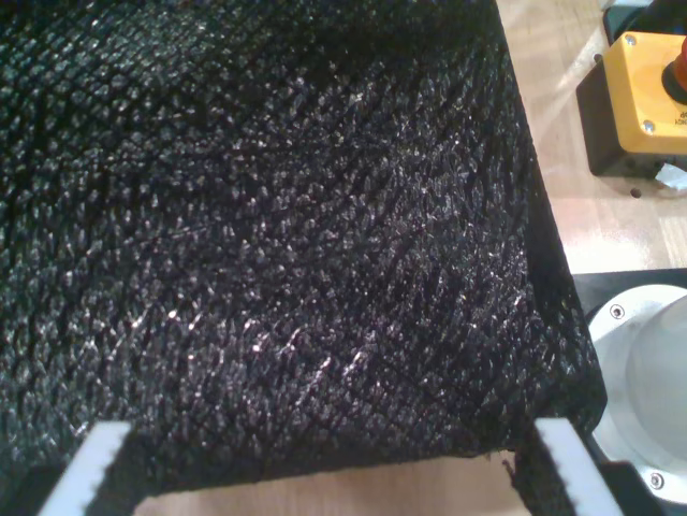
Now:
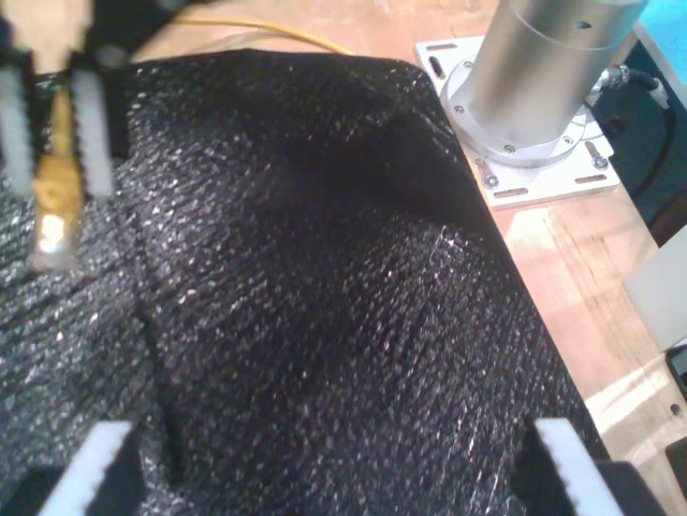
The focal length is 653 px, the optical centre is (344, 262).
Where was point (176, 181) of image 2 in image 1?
out of view
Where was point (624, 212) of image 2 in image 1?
out of view
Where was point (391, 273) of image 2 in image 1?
out of view
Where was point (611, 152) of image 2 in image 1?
out of view
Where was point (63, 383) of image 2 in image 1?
out of view
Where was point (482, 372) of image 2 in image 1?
out of view
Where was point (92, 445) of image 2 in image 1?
on the gripper
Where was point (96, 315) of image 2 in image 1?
out of view
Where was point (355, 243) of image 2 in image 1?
out of view
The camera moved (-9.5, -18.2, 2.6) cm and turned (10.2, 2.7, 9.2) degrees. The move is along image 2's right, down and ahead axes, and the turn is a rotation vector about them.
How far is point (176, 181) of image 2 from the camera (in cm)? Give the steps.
Same point in image 1: out of view, so can't triangulate
Depth by eye ≈ 39.8 cm
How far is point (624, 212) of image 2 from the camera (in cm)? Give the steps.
Same point in image 1: out of view, so can't triangulate
Depth by eye ≈ 53.9 cm
